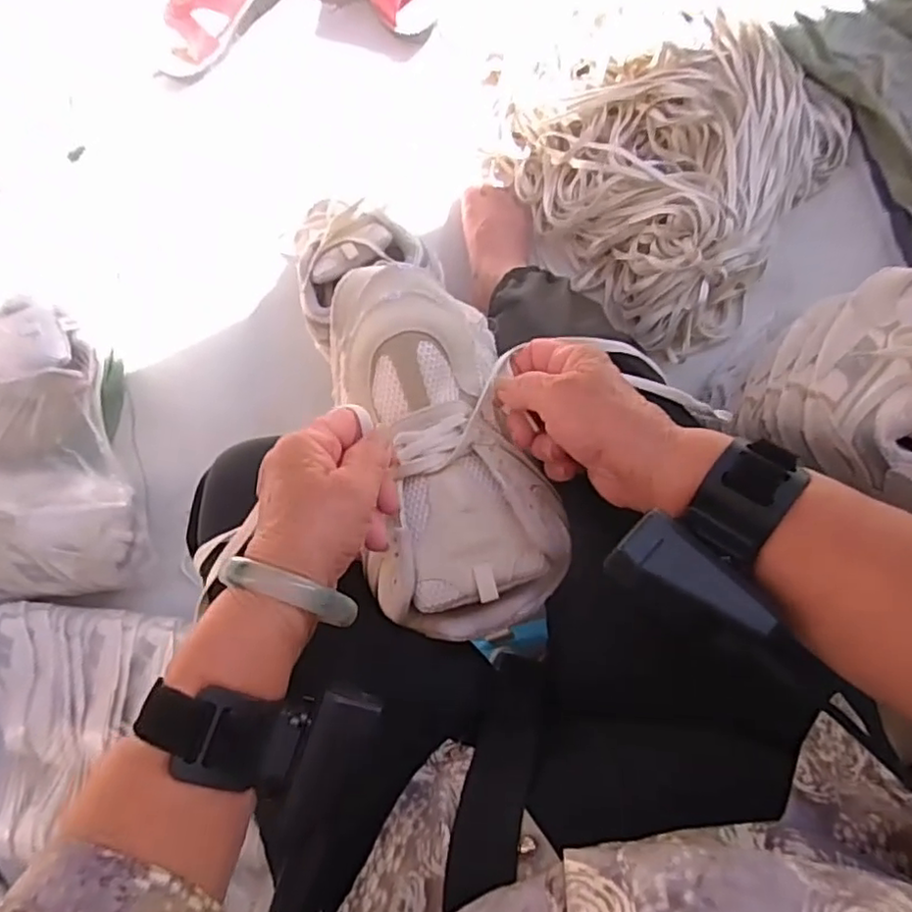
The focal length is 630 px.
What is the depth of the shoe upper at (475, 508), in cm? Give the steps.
Opposite edges: (404, 263), (469, 641)
Real size ~ 23.6 cm
Apparent size = sqrt((469 - 404)**2 + (641 - 263)**2) = 384 px
Depth = focal length * real size / apparent size = 630 * 23.6 / 384 = 38.7 cm
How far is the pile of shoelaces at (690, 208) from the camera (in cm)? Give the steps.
Opposite edges: (506, 86), (739, 321)
Real size ~ 38.0 cm
Apparent size = sqrt((739 - 506)**2 + (321 - 86)**2) = 331 px
Depth = focal length * real size / apparent size = 630 * 38.0 / 331 = 72.3 cm
